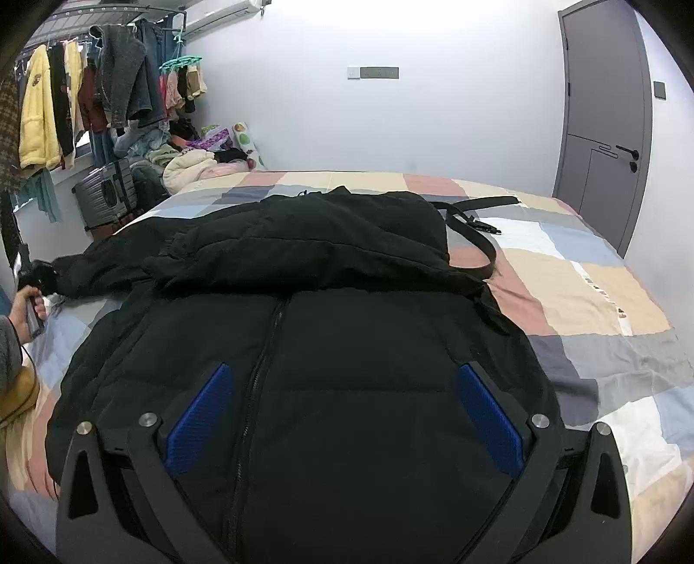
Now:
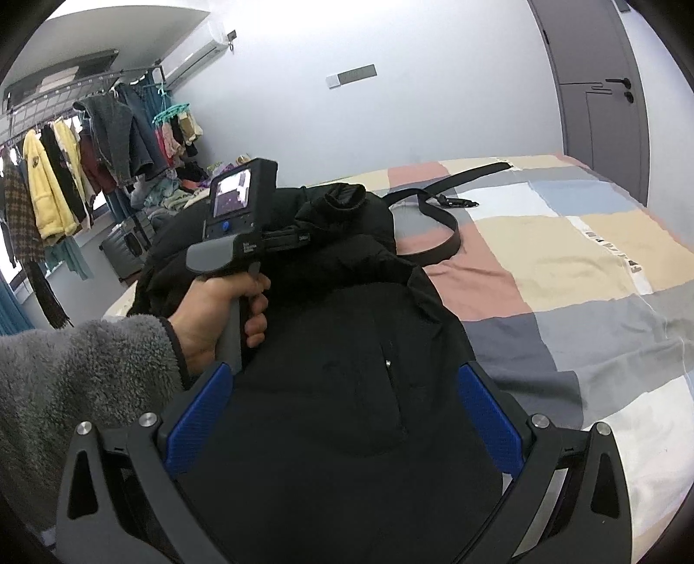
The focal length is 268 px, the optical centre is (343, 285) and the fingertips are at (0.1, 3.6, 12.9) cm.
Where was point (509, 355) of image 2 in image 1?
[550, 364]
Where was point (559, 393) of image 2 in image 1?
[585, 394]
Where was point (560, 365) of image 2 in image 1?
[581, 375]
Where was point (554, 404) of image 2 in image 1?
[582, 401]
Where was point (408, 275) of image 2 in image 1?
[478, 291]
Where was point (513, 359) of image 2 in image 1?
[552, 367]
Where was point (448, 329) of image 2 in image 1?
[518, 341]
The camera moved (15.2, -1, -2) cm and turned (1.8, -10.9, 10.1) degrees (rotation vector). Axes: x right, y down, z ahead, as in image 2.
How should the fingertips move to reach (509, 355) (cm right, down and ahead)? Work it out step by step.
Same point in image 1: (550, 364)
Lens distortion: too large to triangulate
Estimated depth ≈ 20.8 cm
Right of the camera ≈ 15.5 cm
Down from the camera ≈ 6.5 cm
From the fingertips = (right, down, depth) - fingertips = (15.5, 6.5, 20.8) - (0.1, 3.6, 12.9) = (15.4, 2.9, 7.9) cm
If I closed now, would that point be between the fingertips? no
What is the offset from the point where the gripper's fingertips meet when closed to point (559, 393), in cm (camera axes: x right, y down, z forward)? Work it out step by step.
Same point in image 1: (585, 394)
Lens distortion: too large to triangulate
Estimated depth ≈ 14.9 cm
Right of the camera ≈ 17.4 cm
Down from the camera ≈ 8.7 cm
From the fingertips = (right, down, depth) - fingertips = (17.4, 8.7, 14.9) - (0.1, 3.6, 12.9) = (17.3, 5.1, 2.0) cm
If I closed now, would that point be between the fingertips? no
